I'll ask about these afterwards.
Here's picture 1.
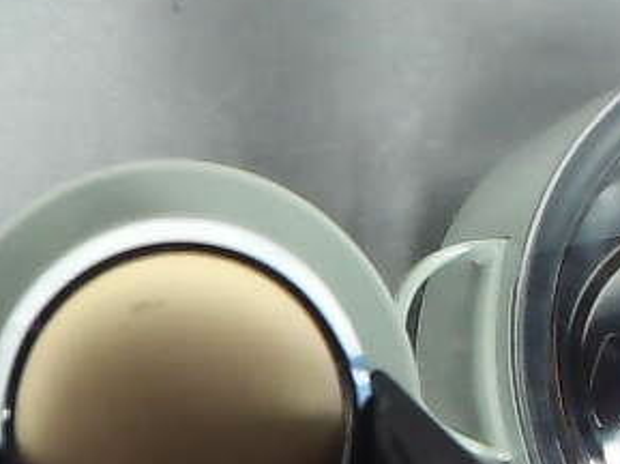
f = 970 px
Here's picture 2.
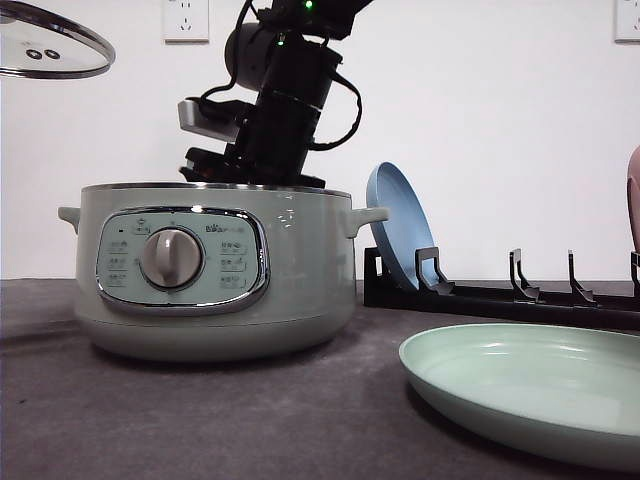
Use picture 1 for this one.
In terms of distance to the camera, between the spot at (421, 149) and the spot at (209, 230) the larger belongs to the spot at (421, 149).
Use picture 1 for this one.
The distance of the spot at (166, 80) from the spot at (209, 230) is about 15 in.
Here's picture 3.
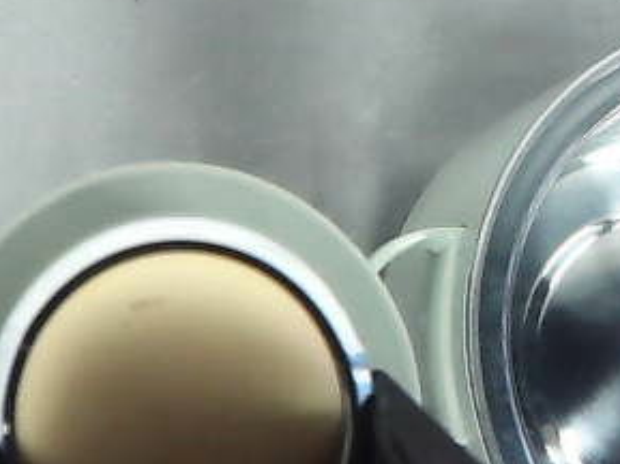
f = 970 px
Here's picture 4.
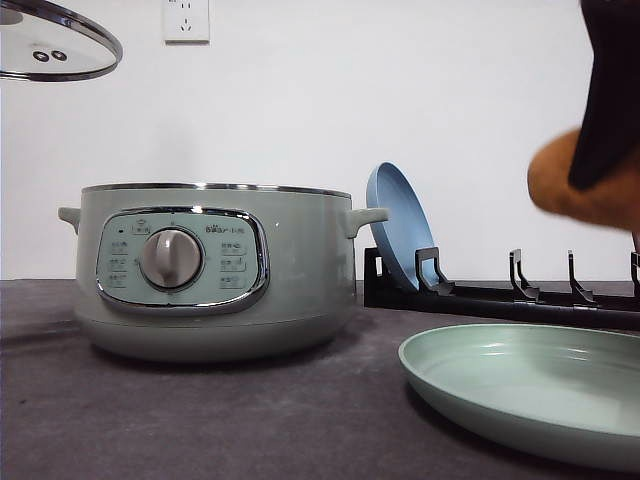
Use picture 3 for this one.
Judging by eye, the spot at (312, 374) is 4 in from the camera.
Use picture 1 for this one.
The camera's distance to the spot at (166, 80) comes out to 19 in.
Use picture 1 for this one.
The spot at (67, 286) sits 4 in from the camera.
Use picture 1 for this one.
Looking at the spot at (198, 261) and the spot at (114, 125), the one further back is the spot at (114, 125).
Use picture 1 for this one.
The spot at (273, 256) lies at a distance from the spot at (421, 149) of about 15 in.
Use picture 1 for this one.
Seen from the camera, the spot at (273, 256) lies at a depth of 5 in.
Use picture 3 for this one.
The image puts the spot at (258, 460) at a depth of 4 in.
